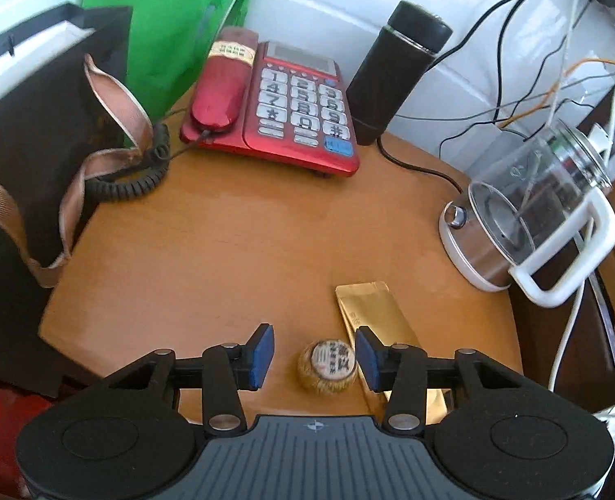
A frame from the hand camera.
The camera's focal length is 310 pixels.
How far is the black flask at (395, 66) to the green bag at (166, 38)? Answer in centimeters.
28.2 centimeters
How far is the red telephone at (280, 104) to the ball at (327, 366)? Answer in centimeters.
24.5 centimeters
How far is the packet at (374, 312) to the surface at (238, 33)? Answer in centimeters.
32.3 centimeters
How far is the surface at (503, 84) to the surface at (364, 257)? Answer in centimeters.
36.7 centimeters
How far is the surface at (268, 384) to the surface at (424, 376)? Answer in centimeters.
13.3 centimeters
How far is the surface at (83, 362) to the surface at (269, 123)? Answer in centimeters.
24.4 centimeters
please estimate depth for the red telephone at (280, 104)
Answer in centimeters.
28.0 centimeters
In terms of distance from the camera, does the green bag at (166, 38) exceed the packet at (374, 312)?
Yes
